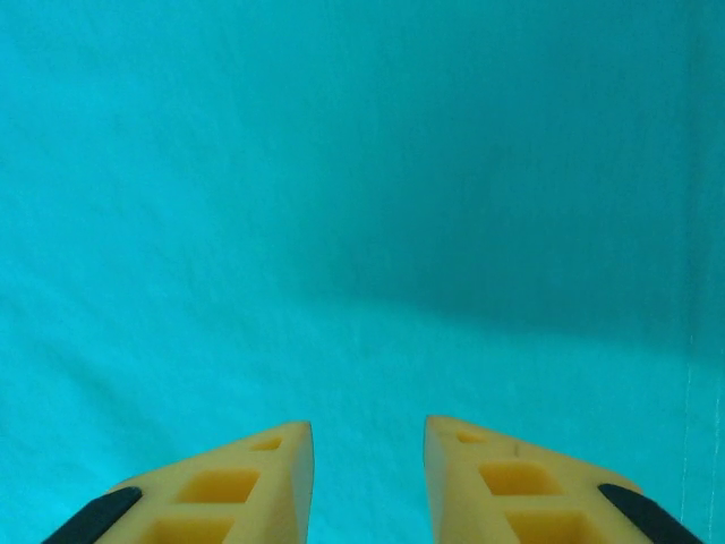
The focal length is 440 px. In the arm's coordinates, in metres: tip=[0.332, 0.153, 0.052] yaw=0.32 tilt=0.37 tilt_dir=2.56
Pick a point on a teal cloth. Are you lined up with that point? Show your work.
Teal cloth: at (356, 218)
Spot straight below the gripper: (397, 374)
Offset right in the image ≈ -0.011 m
Offset up in the image ≈ 0.045 m
Image right, in the arm's axes = (cos(yaw), sin(yaw)) = (cos(0.32), sin(0.32)) = (0.949, 0.315)
Image up, in the arm's axes = (-sin(yaw), cos(yaw)) = (-0.315, 0.949)
Move = offset right × image right + offset up × image up = -0.011 × (0.949, 0.315) + 0.045 × (-0.315, 0.949) = (-0.025, 0.039) m
Goal = tip + move = (0.332, 0.153) + (-0.025, 0.039) = (0.307, 0.192) m
Distance to move = √((-0.025)² + 0.039²) = 0.046 m
Lined up (within 0.02 m)? 0.046 ≥ 0.02, so no
